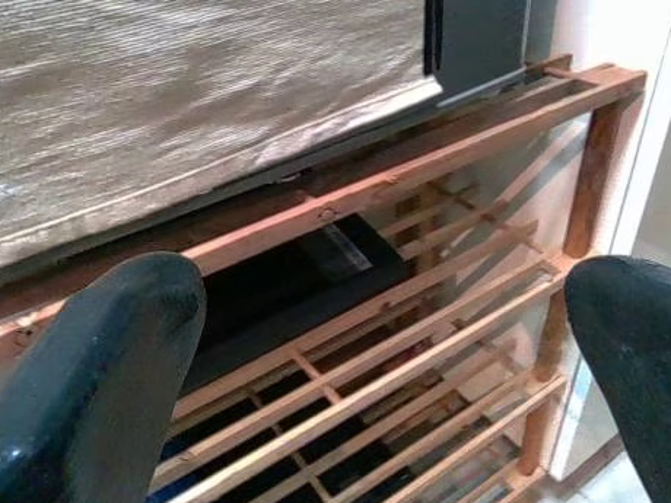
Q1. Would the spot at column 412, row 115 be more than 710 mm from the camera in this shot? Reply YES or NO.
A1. NO

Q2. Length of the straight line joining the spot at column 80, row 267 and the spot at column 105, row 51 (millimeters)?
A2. I get 113 mm.

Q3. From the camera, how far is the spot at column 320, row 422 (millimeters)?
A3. It's roughly 398 mm from the lens.

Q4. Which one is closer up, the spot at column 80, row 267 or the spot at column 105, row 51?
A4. It looks like the spot at column 105, row 51 is nearer.

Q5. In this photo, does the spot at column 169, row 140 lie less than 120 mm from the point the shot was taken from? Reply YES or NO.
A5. NO

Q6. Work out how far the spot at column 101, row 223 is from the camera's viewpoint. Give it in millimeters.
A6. Looks like 276 mm.

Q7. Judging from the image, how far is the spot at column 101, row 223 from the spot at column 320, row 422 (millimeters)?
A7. About 200 mm.

